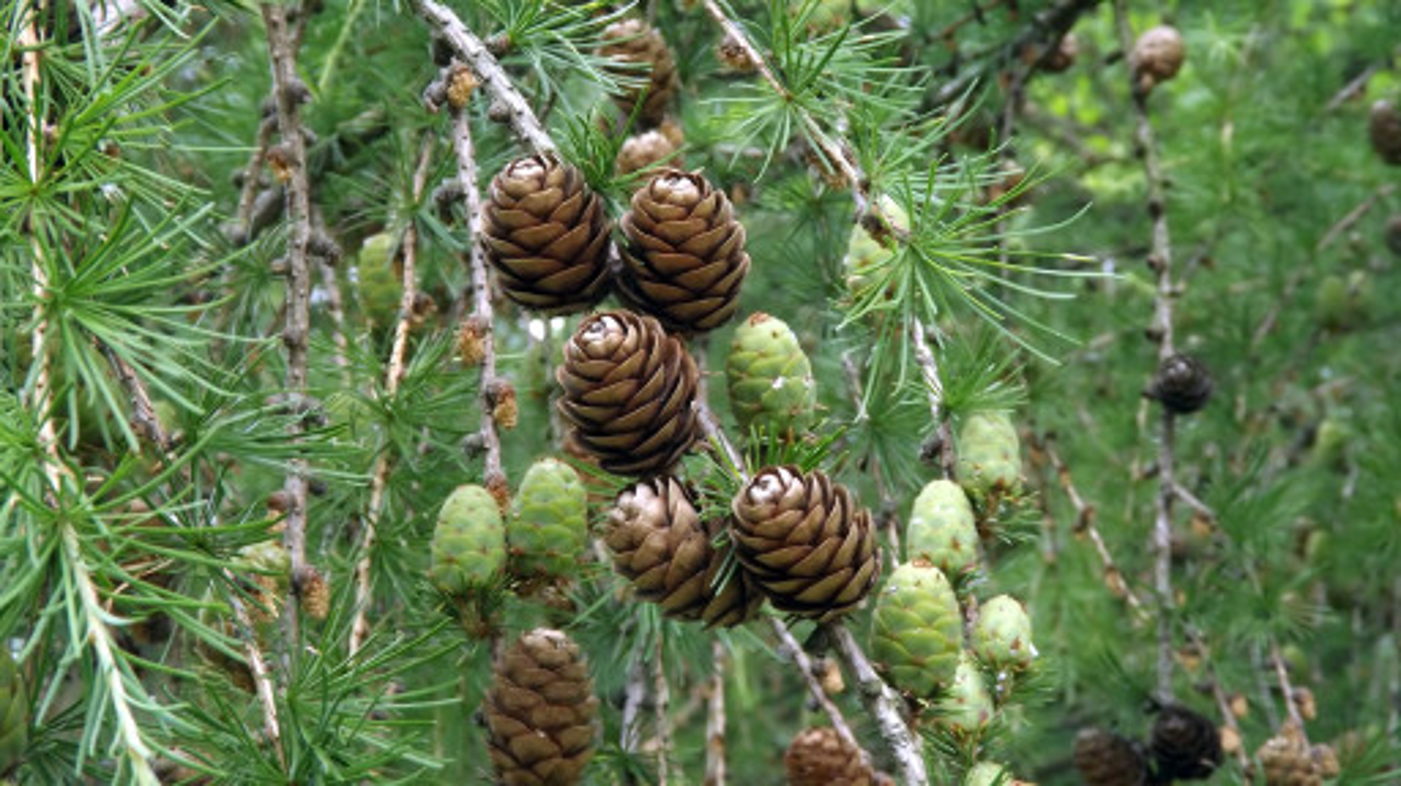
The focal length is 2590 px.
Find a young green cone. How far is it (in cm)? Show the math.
Position in the image: (918, 629)
Opposite edges: (913, 563), (921, 697)
Size in the image = √((921 - 913)² + (697 - 563)²) = 134 px
Real size ≈ 2.4 cm
Depth = focal length · real size / size in the image = 2590 · 2.4 / 134 = 46.4 cm
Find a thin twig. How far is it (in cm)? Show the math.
Position in the image: (389, 394)
Opposite edges: (350, 650), (427, 137)
Size in the image = √((427 - 350)² + (650 - 137)²) = 519 px
Real size ≈ 11.3 cm
Depth = focal length · real size / size in the image = 2590 · 11.3 / 519 = 56.4 cm
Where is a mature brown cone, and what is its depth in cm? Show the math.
Position in the image: (629, 394)
Opposite edges: (604, 315), (654, 473)
Size in the image = √((654 - 604)² + (473 - 315)²) = 166 px
Real size ≈ 2.9 cm
Depth = focal length · real size / size in the image = 2590 · 2.9 / 166 = 45.2 cm
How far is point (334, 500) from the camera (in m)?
0.577
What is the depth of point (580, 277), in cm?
47.1
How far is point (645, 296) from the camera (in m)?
0.475
